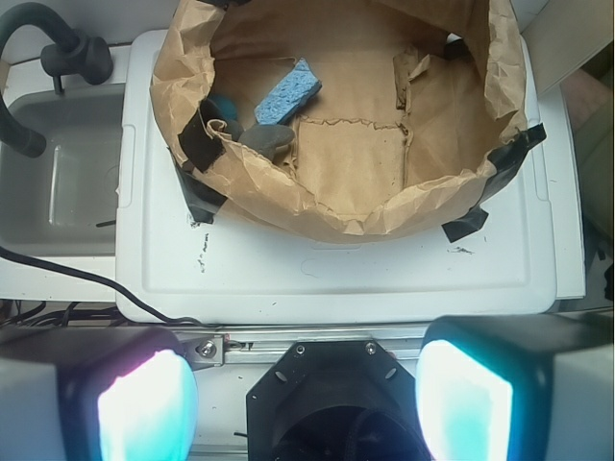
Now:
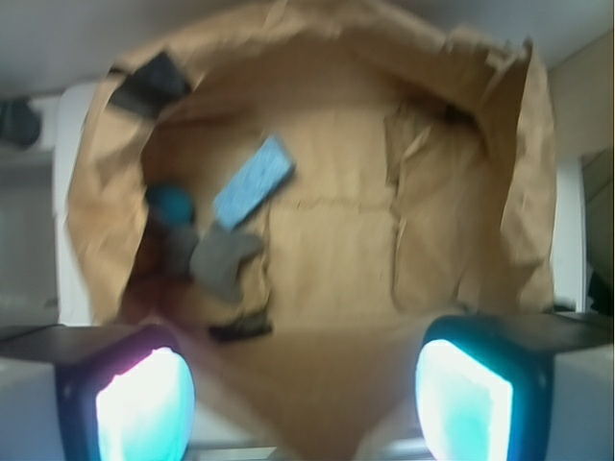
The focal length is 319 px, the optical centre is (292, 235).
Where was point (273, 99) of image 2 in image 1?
[304, 40]
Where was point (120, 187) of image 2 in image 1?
[197, 54]
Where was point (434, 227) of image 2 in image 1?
[438, 142]
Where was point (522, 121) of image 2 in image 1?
[490, 16]
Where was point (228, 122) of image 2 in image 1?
[267, 58]
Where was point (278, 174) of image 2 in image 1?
[307, 87]
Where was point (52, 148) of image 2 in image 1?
[122, 82]
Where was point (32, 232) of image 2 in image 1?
[92, 161]
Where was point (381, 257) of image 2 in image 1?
[392, 167]
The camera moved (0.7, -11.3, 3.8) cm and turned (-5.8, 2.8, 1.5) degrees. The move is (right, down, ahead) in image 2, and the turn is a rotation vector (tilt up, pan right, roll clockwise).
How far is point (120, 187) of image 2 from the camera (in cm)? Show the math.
In image 1: (197, 54)
Lens distortion: too large to triangulate
Depth ≈ 14.7 cm
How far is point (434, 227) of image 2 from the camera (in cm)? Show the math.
In image 1: (438, 142)
Lens distortion: small
Corrected for the turn = (438, 142) rotated by (5.8, -2.8, -1.5) degrees = (421, 104)
Shift in y = 104 − 227 = -123 px
Pixels from centre = 104 − 235 = -131 px
Depth = (focal length × move down − pixels from centre × move ahead) ÷ shift = (319 × (-11.3) − (-131) × 3.8) ÷ (-123) = (-3604.7 − (-497.8)) ÷ (-123) = -3106.9 ÷ (-123) = 25.3 cm
